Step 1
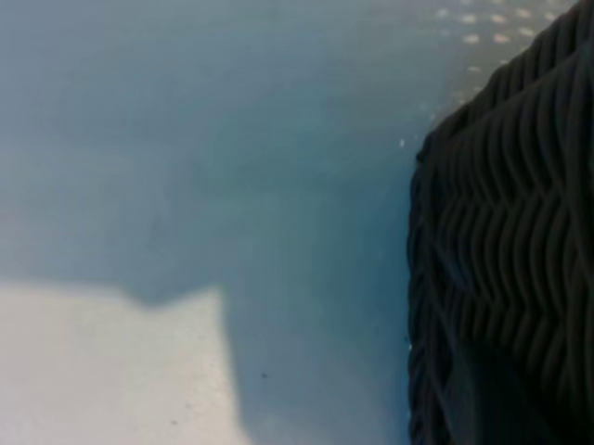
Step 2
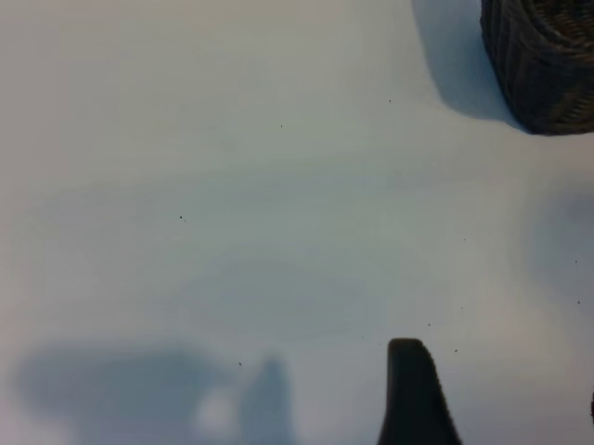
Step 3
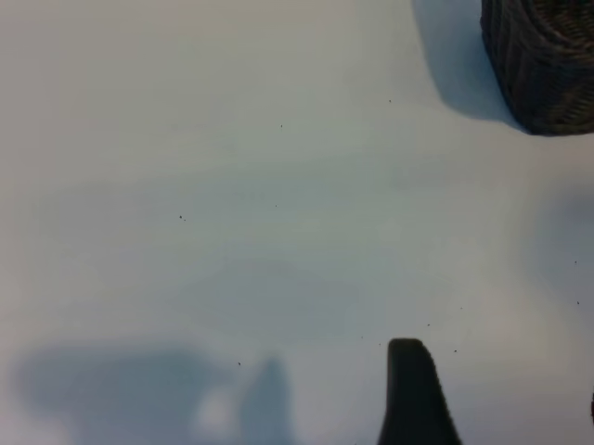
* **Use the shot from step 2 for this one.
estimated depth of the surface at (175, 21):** 31cm
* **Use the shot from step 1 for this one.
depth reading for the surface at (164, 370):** 15cm
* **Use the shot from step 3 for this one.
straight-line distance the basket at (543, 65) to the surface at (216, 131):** 17cm
